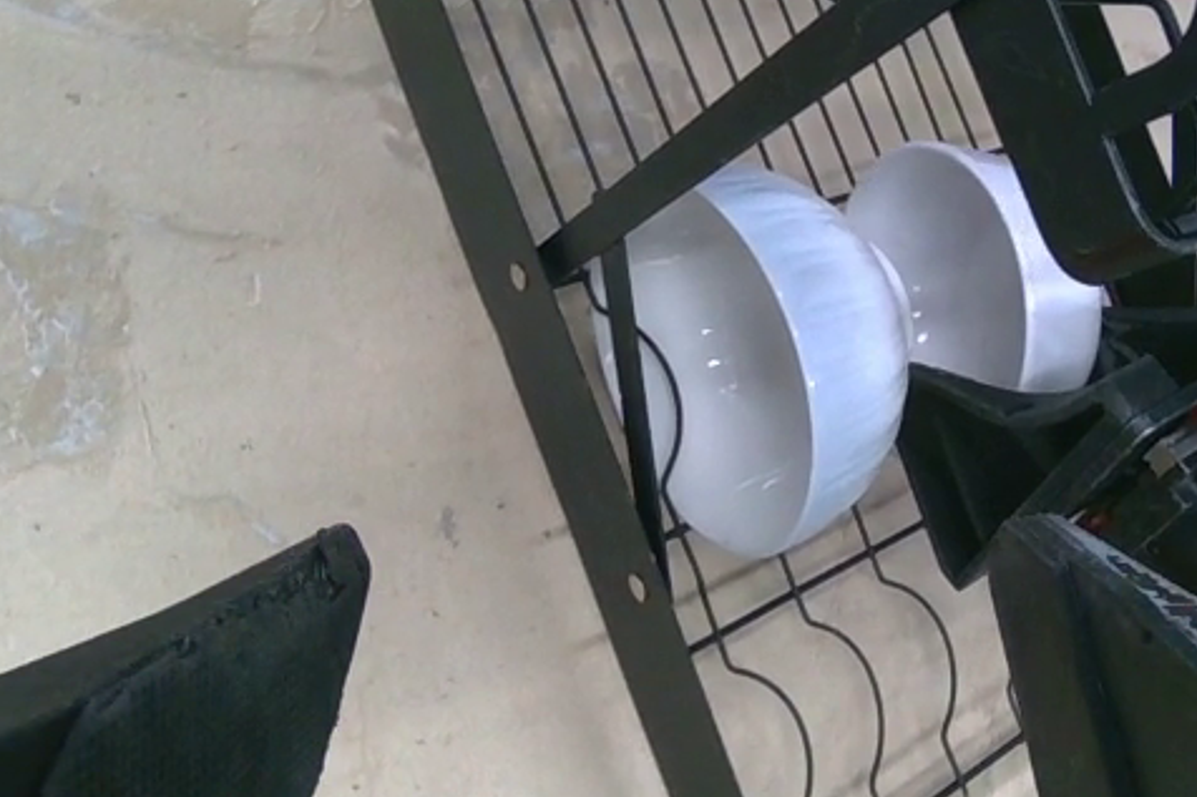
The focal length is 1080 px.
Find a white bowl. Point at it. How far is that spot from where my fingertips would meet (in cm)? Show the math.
Where the fingertips would meet: pixel (699, 543), depth ≈ 14.8 cm
White bowl: pixel (803, 363), depth ≈ 27.0 cm
Forward = object depth − fingertip depth = 27.0 − 14.8 = 12.2 cm
Right of the fingertips ≈ 2.0 cm
Down from the fingertips ≈ -2.4 cm
Straight-line distance = √(forward² + right² + down²) = √(12.2² + 2.0² + (-2.4)²) = 12.6 cm
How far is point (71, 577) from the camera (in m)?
0.288
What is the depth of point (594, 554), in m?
0.326
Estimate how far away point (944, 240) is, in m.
0.341
